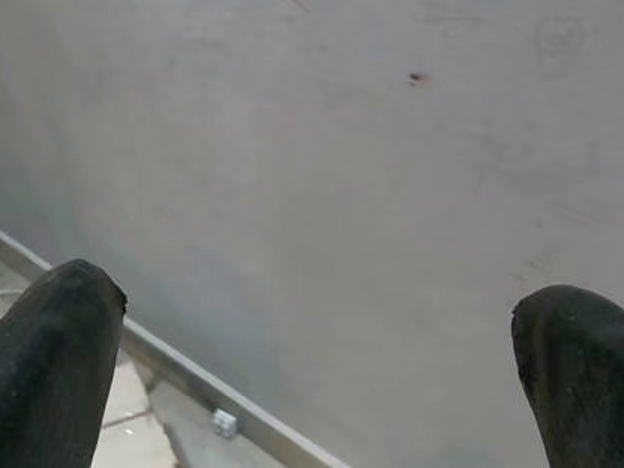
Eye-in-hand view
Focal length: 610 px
How far into the scene is pixel 272,117, counting from the camera? I need it in centimeters. Number only.
62.1

I need to know: is pixel 236,309 over 100 cm from the camera?
no

closer to camera: pixel 243,95 or pixel 615,104?
pixel 615,104

I need the actual distance from pixel 417,290 to pixel 243,95, not the on-screen one. I need it in centimeters. Number only.
26.7

Depth of pixel 27,78 from the viewer? I need it in centimeters. Number only.
84.6

what is distance of pixel 254,402 to the camera
I need it in centimeters. Number only.
90.7

